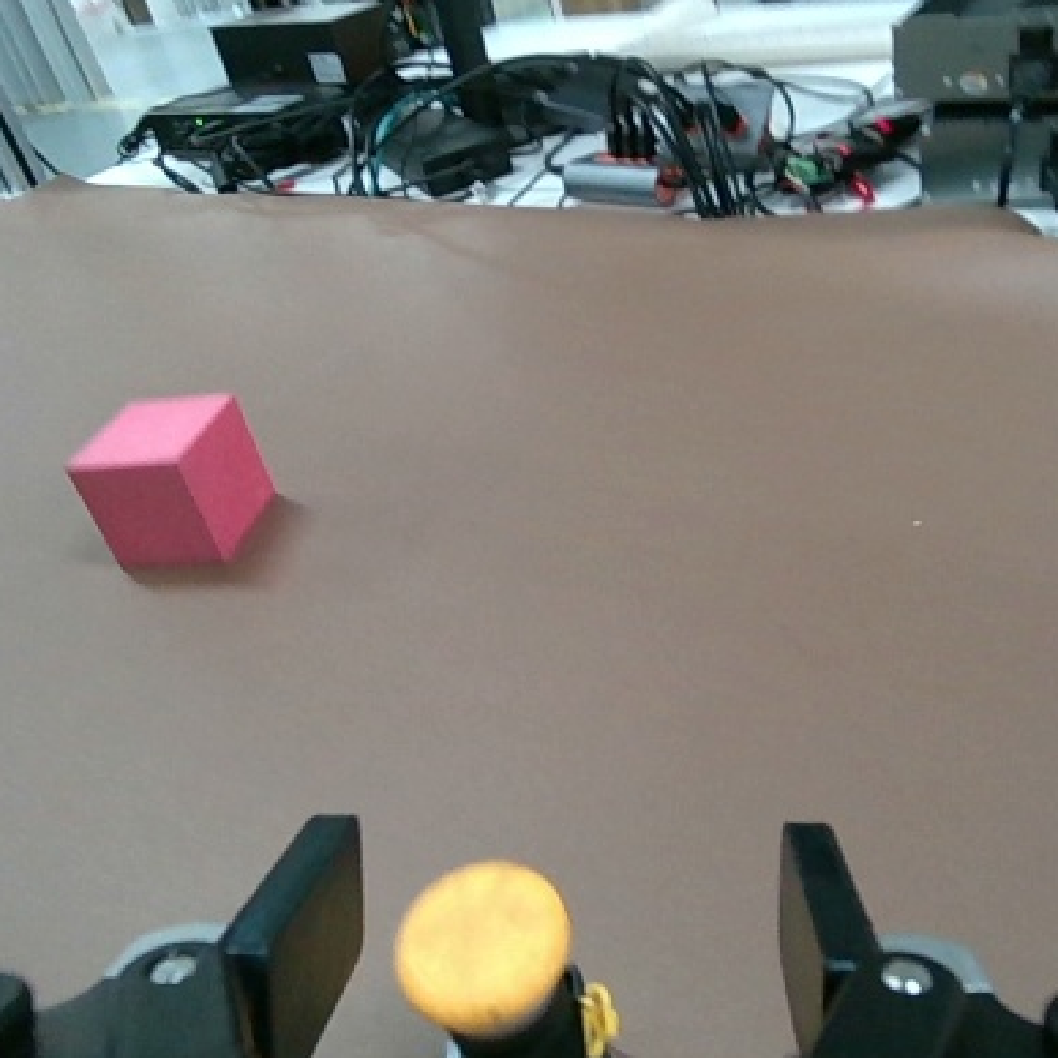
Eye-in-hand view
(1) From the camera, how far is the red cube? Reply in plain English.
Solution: The depth is 47.4 centimetres.
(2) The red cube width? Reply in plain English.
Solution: The red cube: about 7.9 centimetres.
